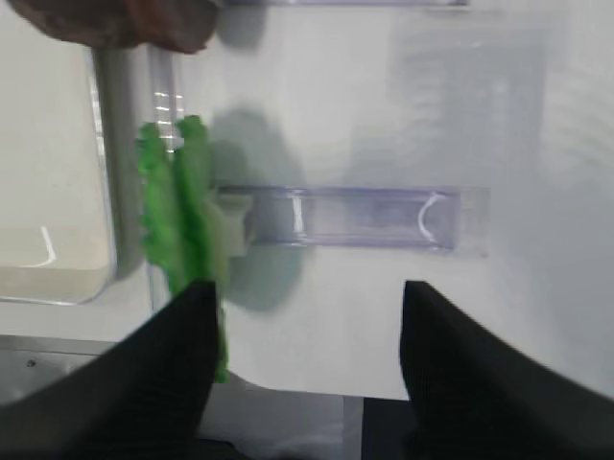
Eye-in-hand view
Lateral offset direction of the lettuce at column 181, row 230 relative to the TCP: left or right?
=> left
What's the camera's distance to the lettuce at column 181, row 230, in cm? Round it. Number only.
=> 18
